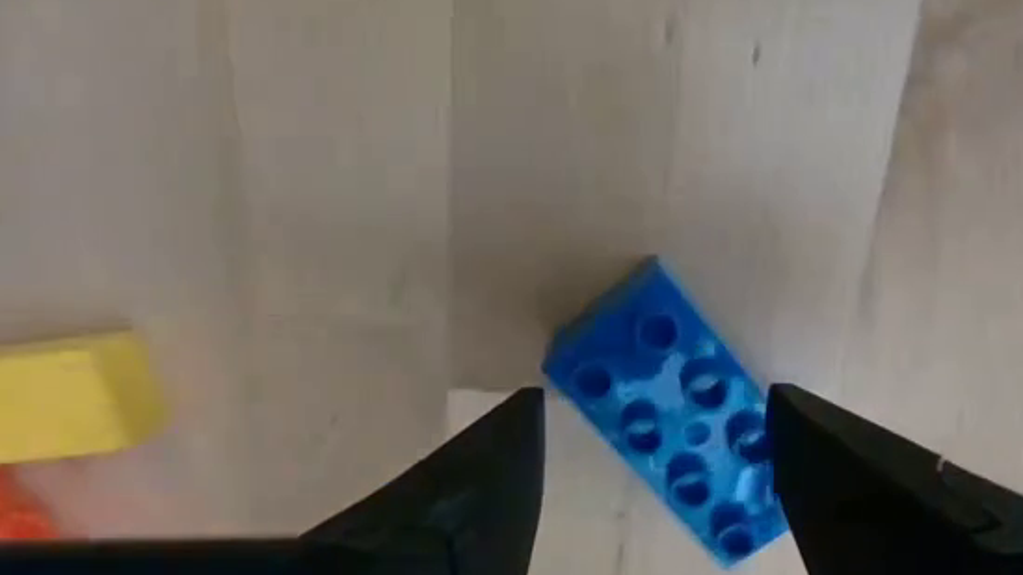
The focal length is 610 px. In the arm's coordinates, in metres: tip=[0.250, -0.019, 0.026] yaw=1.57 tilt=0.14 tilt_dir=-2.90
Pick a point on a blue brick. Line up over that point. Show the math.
Blue brick: at (692, 458)
Where the gripper would land: (648, 401)
Offset right in the image ≈ 0.010 m
Offset up in the image ≈ -0.013 m
Image right, in the arm's axes = (cos(yaw), sin(yaw)) = (cos(1.57), sin(1.57)) = (0.001, 1.000)
Image up, in the arm's axes = (-sin(yaw), cos(yaw)) = (-1.000, 0.001)
Move = offset right × image right + offset up × image up = 0.010 × (0.001, 1.000) + (-0.013) × (-1.000, 0.001) = (0.013, 0.010) m
Target = tip + move = (0.250, -0.019) + (0.013, 0.010) = (0.263, -0.009) m
Length of the move = √(0.013² + 0.010²) = 0.016 m
Lined up before the move (within 0.02 m)? 0.016 < 0.02, so yes
